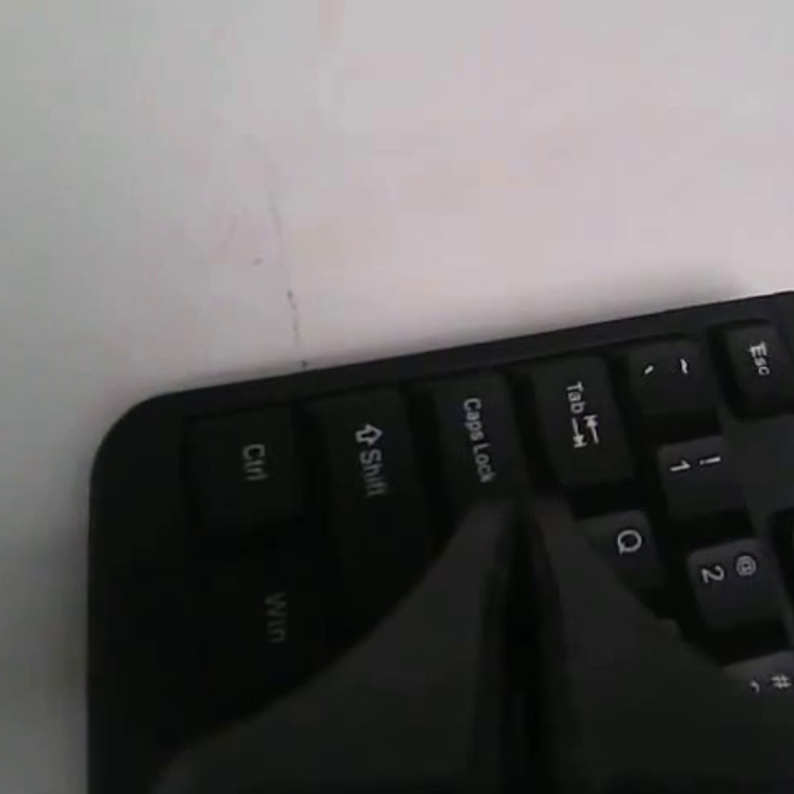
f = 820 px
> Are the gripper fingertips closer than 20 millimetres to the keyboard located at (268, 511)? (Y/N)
N.
